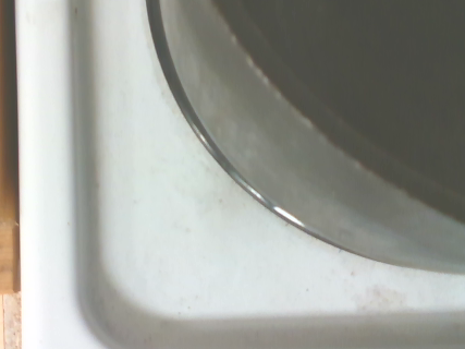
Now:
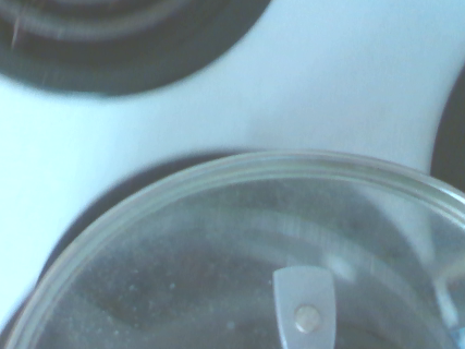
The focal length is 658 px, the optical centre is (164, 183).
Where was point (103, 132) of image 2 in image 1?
out of view
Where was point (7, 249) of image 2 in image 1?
out of view
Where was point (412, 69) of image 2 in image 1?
out of view
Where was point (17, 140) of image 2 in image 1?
out of view
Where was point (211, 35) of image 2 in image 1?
out of view
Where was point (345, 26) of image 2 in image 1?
out of view
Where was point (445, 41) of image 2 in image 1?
out of view
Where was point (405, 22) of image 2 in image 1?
out of view
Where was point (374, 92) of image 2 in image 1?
out of view
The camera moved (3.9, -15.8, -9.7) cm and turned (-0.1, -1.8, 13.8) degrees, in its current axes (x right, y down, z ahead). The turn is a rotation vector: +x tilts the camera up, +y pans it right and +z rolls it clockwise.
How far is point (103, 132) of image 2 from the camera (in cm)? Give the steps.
In image 1: out of view, so can't triangulate
Depth ≈ 30.0 cm
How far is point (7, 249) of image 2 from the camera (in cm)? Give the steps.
In image 1: out of view, so can't triangulate
Depth ≈ 30.0 cm
